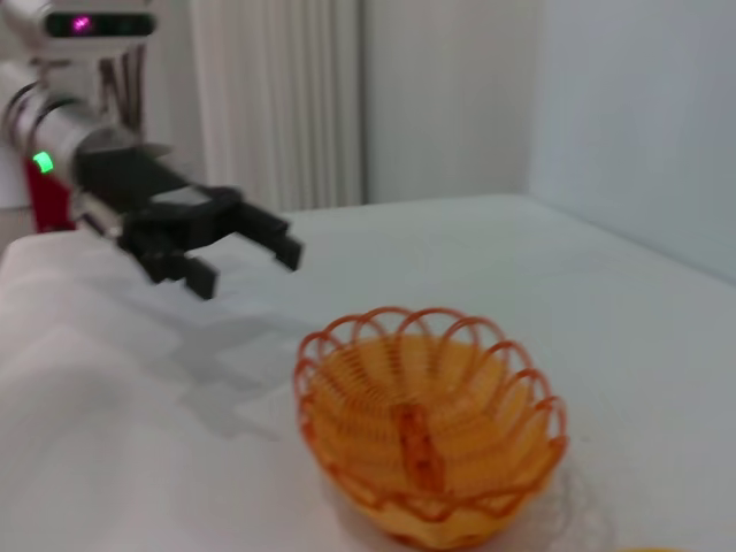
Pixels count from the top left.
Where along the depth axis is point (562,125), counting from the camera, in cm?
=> 77.2 cm
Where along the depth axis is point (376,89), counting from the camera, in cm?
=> 165.3 cm
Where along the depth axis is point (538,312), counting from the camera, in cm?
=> 52.6 cm
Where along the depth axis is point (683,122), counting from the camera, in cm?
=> 60.9 cm
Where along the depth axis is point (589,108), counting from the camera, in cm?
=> 72.5 cm
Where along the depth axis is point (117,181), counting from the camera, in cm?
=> 42.2 cm
